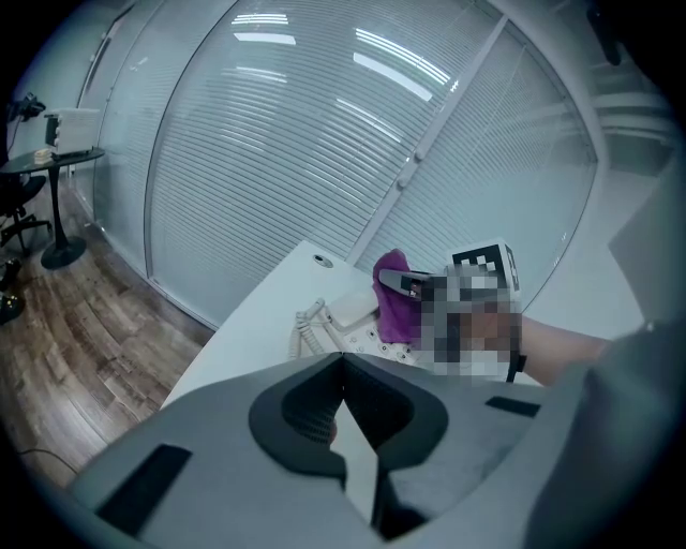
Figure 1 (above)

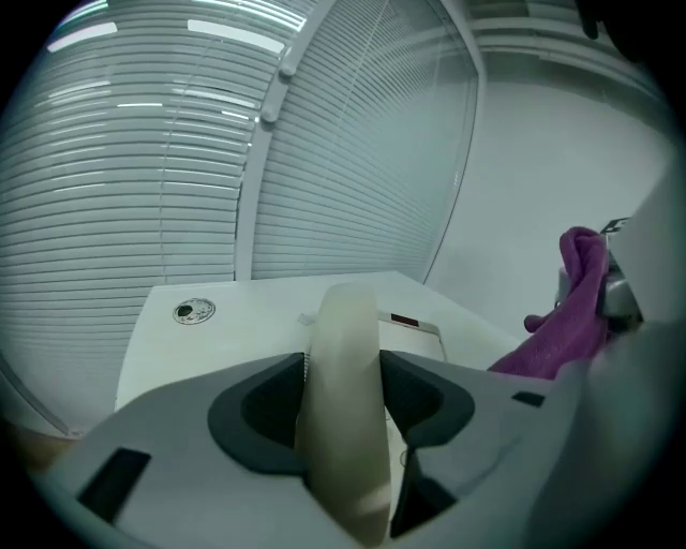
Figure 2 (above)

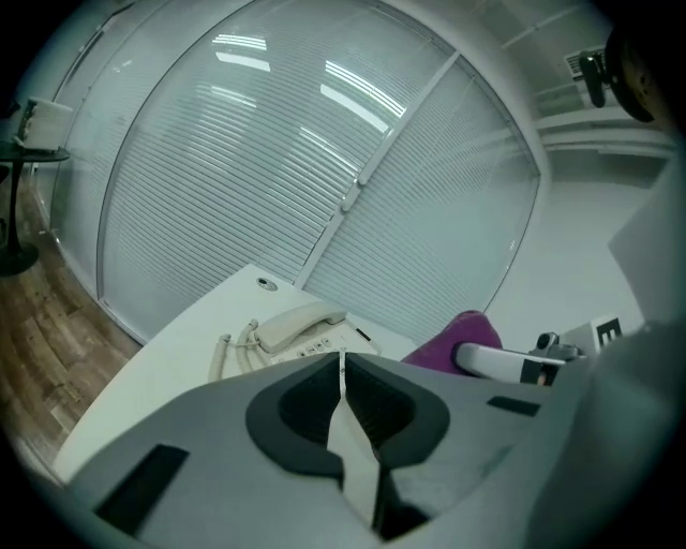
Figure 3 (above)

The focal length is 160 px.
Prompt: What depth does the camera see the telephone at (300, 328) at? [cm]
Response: That's 25.0 cm.

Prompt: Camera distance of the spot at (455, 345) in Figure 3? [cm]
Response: It's about 12.3 cm away.

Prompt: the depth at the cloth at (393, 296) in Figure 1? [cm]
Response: Maybe 25.8 cm.

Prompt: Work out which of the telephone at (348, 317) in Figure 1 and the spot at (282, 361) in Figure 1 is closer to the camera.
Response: The spot at (282, 361) in Figure 1, by the look of it.

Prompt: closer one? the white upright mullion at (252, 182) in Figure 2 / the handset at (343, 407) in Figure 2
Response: The closer one is the handset.

